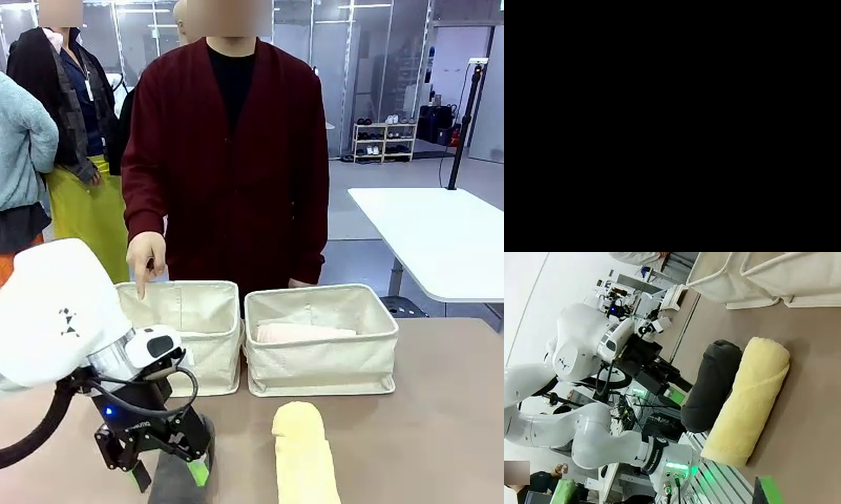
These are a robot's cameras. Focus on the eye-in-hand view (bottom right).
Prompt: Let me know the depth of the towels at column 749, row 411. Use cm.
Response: 48.5cm

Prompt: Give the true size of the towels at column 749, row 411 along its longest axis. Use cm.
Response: 21.4cm

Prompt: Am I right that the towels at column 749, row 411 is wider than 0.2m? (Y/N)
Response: N

